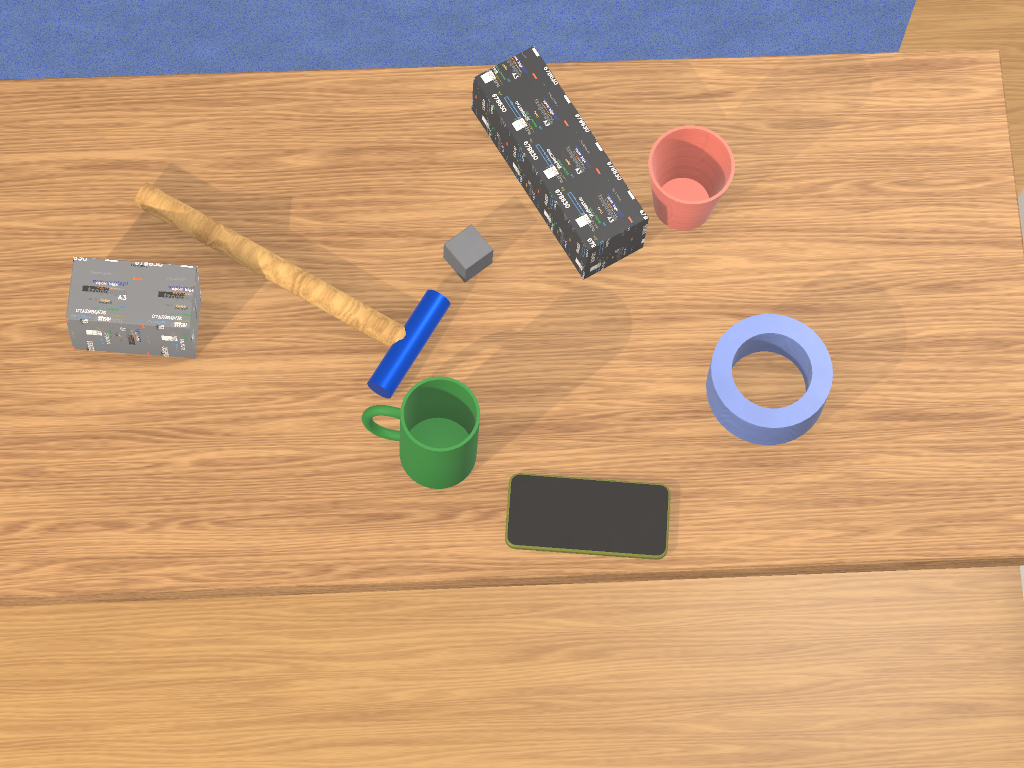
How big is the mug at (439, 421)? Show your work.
Actual size ~ 9.3 cm
Edges: (400, 457), (472, 393)
Size in the image = sqrt((472 - 400)**2 + (457 - 393)**2) = 96 px
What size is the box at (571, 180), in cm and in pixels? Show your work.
Actual size ~ 22.1 cm
Edges: (496, 66), (622, 258)
Size in the image = sqrt((622 - 496)**2 + (258 - 66)**2) = 230 px
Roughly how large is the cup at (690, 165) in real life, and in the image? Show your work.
Actual size ~ 9.7 cm
Edges: (658, 216), (712, 132)
Size in the image = sqrt((712 - 658)**2 + (216 - 132)**2) = 100 px
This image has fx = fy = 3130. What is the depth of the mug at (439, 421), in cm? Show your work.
Distance = focal length * actual size / size in the image = 3130 * 9.3 / 96 = 303.2 cm
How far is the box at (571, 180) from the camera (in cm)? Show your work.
Distance = focal length * actual size / size in the image = 3130 * 22.1 / 230 = 300.8 cm
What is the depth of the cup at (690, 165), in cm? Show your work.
Distance = focal length * actual size / size in the image = 3130 * 9.7 / 100 = 303.6 cm
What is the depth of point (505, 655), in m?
3.50
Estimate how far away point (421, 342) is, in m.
2.96
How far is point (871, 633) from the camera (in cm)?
352.9
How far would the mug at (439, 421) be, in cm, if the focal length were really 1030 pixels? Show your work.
Distance = focal length * actual size / size in the image = 1030 * 9.3 / 96 = 99.8 cm
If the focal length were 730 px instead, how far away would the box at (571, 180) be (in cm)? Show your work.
Distance = focal length * actual size / size in the image = 730 * 22.1 / 230 = 70.1 cm
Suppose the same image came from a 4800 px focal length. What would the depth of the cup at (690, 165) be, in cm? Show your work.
Distance = focal length * actual size / size in the image = 4800 * 9.7 / 100 = 465.6 cm
